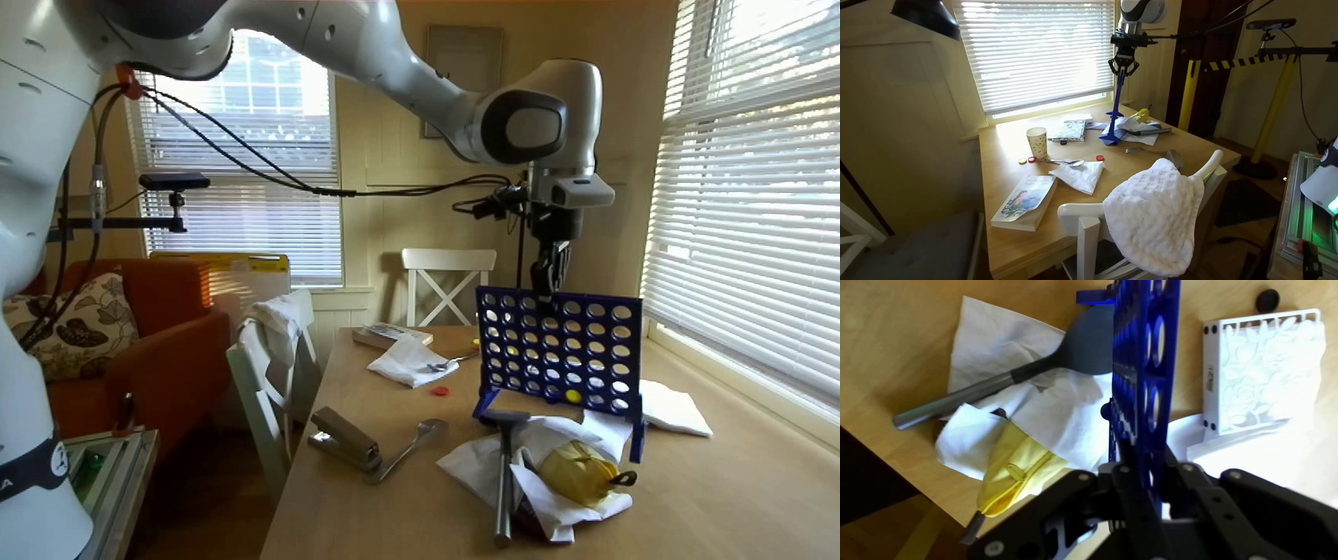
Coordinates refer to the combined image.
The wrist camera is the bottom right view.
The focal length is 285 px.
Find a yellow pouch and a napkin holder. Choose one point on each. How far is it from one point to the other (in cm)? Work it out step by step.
Yellow pouch: at (1003, 474), depth ≈ 34.7 cm
Napkin holder: at (1252, 373), depth ≈ 40.1 cm
Difference in the image plane ≈ 35.9 cm
Depth difference = 40.1 - 34.7 = 5.4 cm
Straight-line distance = √(difference in the image plane² + depth difference²) = √(35.9² + 5.4²) = 36.3 cm
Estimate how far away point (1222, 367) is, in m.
0.385
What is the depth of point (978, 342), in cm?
35.5
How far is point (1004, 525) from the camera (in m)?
0.092
